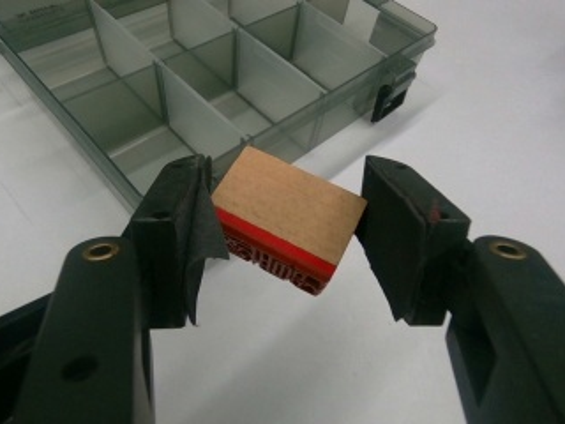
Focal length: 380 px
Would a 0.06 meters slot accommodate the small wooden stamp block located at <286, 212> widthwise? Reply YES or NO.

YES

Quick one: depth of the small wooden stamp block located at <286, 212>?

10 centimeters

